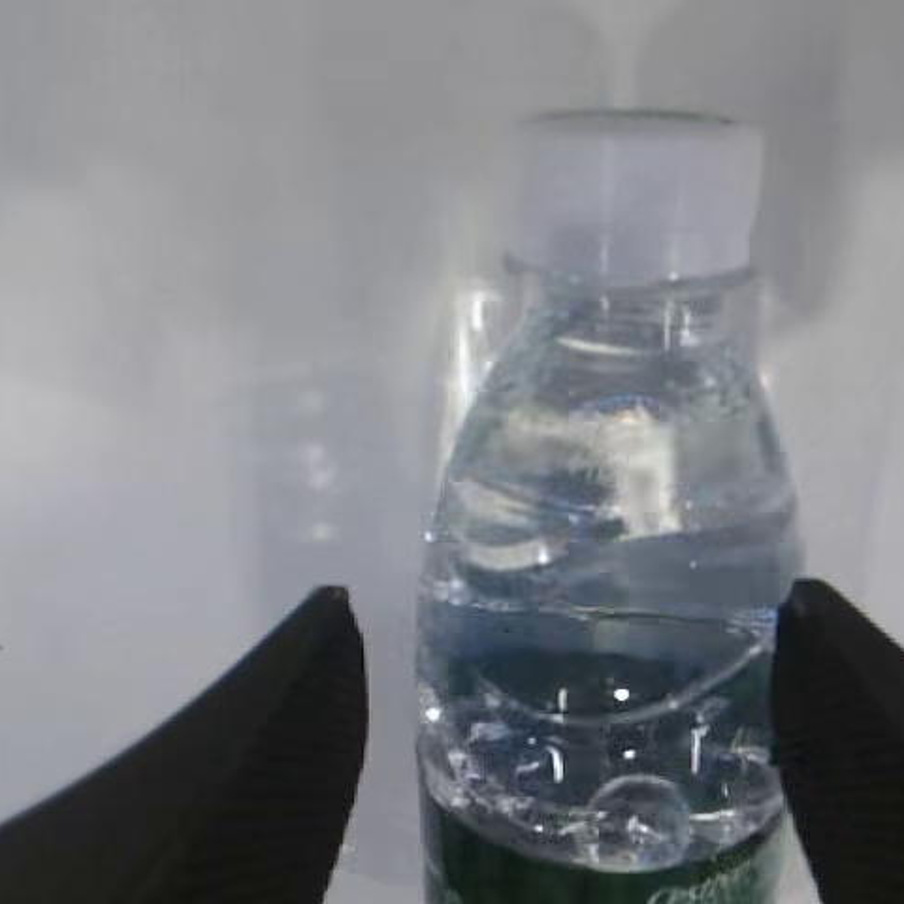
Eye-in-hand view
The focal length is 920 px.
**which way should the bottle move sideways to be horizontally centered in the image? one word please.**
left

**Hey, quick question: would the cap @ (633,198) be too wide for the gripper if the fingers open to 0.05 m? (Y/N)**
N.

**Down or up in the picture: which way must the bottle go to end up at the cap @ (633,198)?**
up

